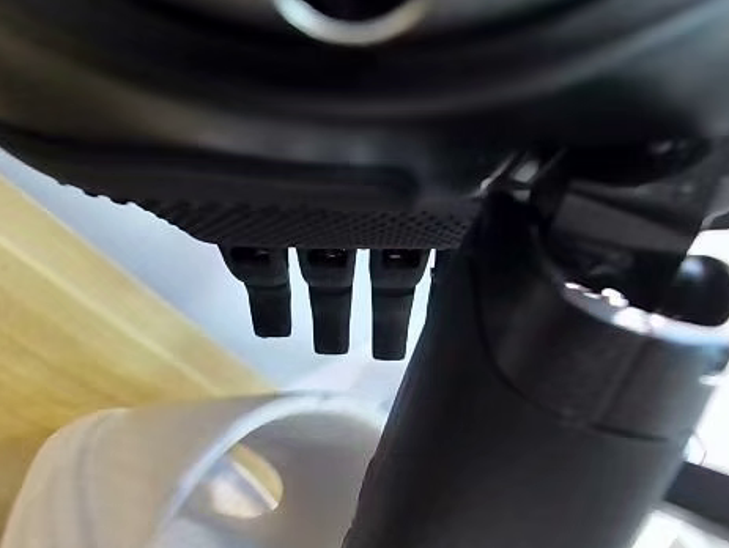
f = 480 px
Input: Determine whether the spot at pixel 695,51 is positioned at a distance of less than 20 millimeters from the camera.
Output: No
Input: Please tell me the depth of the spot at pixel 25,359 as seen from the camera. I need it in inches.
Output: 7.9 inches
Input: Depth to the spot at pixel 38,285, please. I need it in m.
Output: 0.211 meters
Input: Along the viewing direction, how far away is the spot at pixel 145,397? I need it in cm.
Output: 22.9 centimeters
